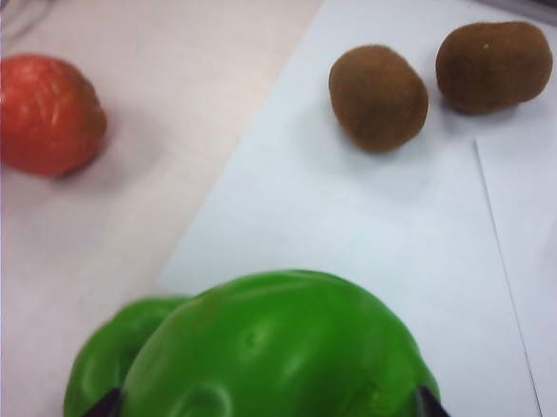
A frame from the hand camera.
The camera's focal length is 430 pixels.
If this photo were rotated 90 degrees clockwise, would the held apple at pixel (276, 369) be below or above the table apple at pixel (105, 356)?
Below.
Which way should the wrist shift in the image, right or left, to go from hovering above the table apple at pixel (105, 356) to hovering above the held apple at pixel (276, 369)?
Right.
